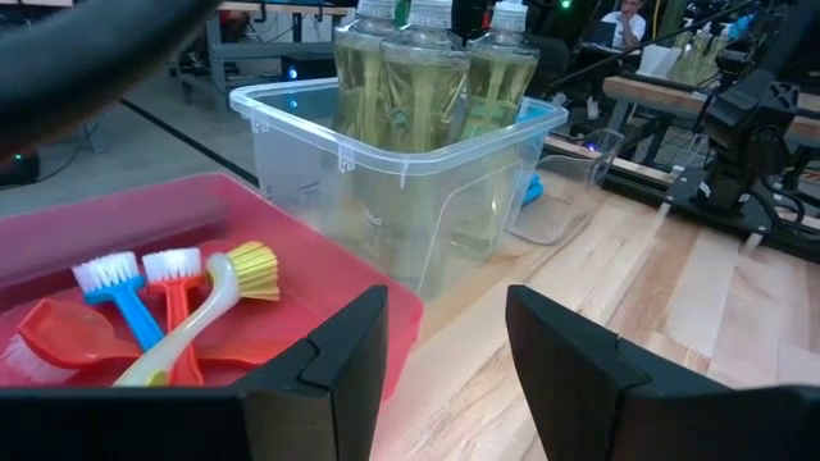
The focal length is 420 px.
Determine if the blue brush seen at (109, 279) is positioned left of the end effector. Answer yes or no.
Yes.

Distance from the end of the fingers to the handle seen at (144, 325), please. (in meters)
0.255 meters.

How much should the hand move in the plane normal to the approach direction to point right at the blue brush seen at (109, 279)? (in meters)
Left: 0.225 meters, then down: 0.074 meters.

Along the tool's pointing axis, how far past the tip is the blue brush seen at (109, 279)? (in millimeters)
165 millimeters.

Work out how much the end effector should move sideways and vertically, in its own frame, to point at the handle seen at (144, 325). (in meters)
Left: 0.190 meters, then down: 0.095 meters.

